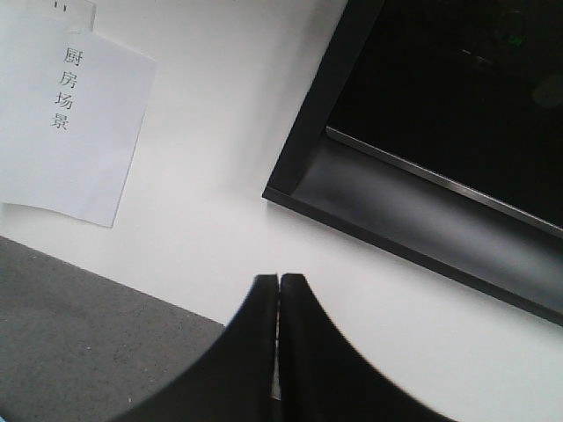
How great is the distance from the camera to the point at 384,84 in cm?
55.4

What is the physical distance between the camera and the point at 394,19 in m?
0.52

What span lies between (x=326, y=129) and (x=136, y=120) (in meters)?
0.28

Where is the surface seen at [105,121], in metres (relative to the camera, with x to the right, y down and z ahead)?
(-0.261, -0.109, 0.639)

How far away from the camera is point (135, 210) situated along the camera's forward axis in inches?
27.73

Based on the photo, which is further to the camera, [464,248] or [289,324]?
[464,248]

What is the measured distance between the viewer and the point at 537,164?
1.915ft

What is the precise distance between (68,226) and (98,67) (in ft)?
0.93

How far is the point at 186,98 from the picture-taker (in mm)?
618

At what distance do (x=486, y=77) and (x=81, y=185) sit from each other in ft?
1.96

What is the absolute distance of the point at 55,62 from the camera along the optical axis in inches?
23.33

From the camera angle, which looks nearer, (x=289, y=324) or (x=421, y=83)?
(x=289, y=324)

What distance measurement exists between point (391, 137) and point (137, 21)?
1.211 ft

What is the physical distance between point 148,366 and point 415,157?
1.619 feet

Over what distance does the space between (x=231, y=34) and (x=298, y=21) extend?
0.292ft

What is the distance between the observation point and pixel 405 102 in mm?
562

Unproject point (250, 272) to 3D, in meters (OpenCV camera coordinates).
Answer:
(-0.056, 0.128, 0.724)

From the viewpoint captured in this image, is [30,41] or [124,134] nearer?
[30,41]

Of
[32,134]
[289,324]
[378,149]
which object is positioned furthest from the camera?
[32,134]

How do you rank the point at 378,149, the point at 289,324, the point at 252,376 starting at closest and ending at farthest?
1. the point at 252,376
2. the point at 289,324
3. the point at 378,149

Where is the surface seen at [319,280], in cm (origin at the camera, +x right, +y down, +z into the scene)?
(5.8, 13.7, 71.2)

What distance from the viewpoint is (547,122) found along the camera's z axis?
0.56 meters

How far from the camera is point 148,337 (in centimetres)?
69.6
